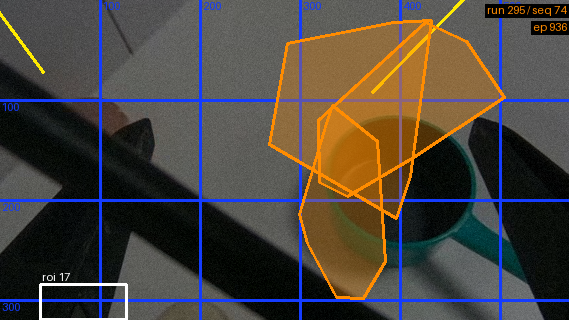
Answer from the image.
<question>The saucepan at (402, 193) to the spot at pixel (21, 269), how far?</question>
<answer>Best guess: 35 cm.</answer>
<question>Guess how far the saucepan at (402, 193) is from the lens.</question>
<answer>It's roughly 39 cm from the lens.</answer>
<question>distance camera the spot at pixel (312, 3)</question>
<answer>Approximately 53 cm.</answer>
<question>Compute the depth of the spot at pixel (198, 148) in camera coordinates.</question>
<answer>The depth is 44 cm.</answer>
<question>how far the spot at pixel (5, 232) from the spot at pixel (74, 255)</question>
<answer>Straight line: 41 cm.</answer>
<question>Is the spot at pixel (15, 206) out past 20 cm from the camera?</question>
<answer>yes</answer>
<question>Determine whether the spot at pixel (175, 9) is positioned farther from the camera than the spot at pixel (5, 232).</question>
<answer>yes</answer>
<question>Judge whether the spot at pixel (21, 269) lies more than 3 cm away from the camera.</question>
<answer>yes</answer>
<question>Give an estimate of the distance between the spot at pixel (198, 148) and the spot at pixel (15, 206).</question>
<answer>19 cm</answer>
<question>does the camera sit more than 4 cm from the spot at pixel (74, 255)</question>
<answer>yes</answer>
